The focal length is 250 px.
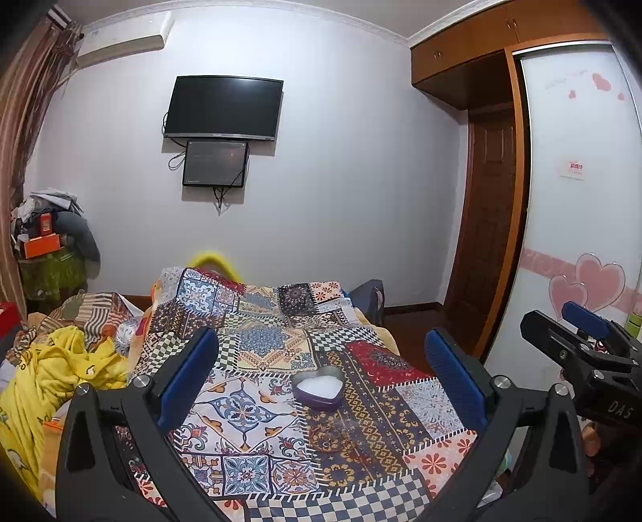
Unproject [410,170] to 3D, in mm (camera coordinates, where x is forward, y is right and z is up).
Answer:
(1825, 714, 720)

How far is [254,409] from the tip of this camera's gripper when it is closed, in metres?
0.344

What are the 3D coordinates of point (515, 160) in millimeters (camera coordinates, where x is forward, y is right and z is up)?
(1392, 1524, 775)

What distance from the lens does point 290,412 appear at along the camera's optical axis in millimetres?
368

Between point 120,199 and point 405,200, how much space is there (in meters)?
2.138

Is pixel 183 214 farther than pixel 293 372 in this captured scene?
Yes

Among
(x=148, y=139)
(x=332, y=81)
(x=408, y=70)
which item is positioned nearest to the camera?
(x=148, y=139)

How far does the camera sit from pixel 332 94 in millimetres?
1482

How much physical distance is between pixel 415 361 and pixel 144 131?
240.4 centimetres

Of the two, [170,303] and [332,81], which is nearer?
[170,303]

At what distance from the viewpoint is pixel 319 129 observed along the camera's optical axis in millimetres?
1527

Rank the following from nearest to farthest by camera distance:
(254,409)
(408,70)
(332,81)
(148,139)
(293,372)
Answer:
(254,409), (293,372), (148,139), (332,81), (408,70)

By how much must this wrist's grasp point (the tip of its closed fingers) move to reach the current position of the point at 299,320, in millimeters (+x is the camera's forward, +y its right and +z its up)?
(738, -81, -187)

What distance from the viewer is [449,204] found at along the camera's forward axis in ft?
6.722

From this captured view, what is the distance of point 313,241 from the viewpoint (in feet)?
5.662

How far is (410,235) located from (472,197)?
2.351ft

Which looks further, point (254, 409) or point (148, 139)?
point (148, 139)

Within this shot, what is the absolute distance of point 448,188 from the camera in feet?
6.562

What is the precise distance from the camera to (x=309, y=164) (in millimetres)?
1574

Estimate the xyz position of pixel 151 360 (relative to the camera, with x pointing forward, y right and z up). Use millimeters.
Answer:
(443, -404, -241)

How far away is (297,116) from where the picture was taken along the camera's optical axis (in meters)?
1.459

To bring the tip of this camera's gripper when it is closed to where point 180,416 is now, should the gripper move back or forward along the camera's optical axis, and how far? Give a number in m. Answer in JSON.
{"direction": "back", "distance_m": 0.064}

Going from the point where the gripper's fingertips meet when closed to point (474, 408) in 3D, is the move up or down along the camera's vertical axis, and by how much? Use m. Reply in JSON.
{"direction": "down", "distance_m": 0.018}

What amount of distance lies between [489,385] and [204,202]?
1.635 meters

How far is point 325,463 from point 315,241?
60.22 inches

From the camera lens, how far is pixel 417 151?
1807 mm

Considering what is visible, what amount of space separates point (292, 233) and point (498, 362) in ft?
5.000
